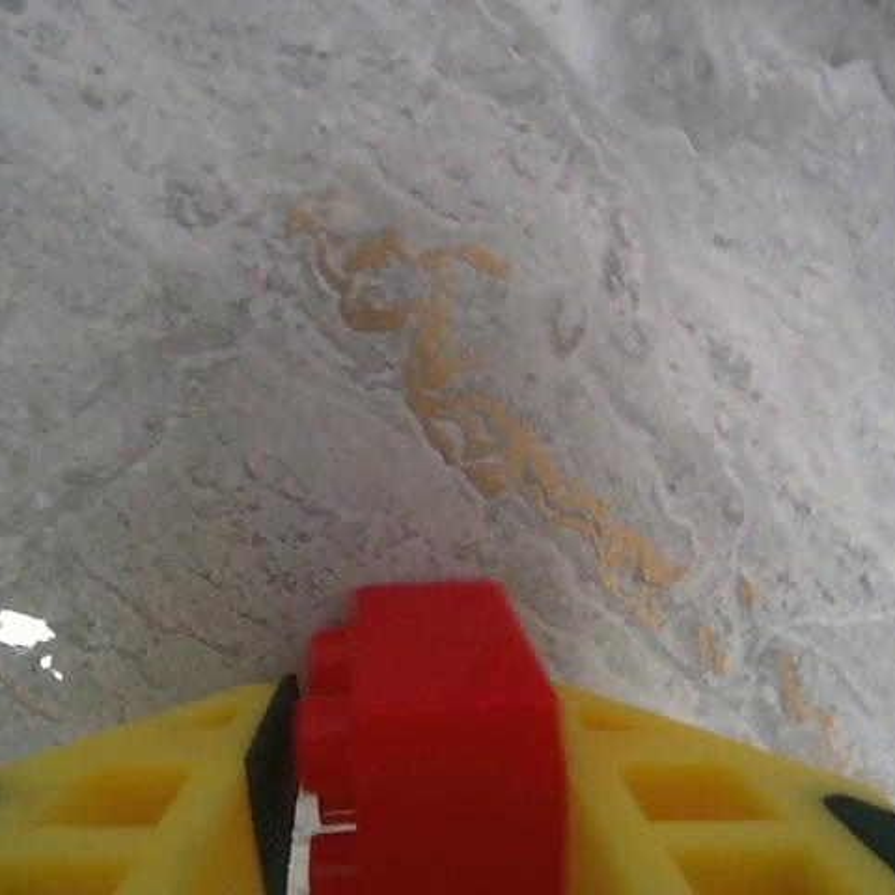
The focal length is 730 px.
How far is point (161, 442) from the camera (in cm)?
8.9
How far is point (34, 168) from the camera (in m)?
0.08
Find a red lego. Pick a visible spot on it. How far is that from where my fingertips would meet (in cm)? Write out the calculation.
Where the fingertips would meet: at (405, 723), depth ≈ 9.3 cm
Red lego: at (429, 746), depth ≈ 6.4 cm
Ahead = object depth - fingertip depth = 6.4 - 9.3 = -2.9 cm
Right of the fingertips ≈ 0.2 cm
Down from the fingertips ≈ -0.9 cm
Total distance = √(ahead² + right² + down²) = √((-2.9)² + 0.2² + (-0.9)²) = 3.0 cm
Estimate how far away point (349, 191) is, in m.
0.09
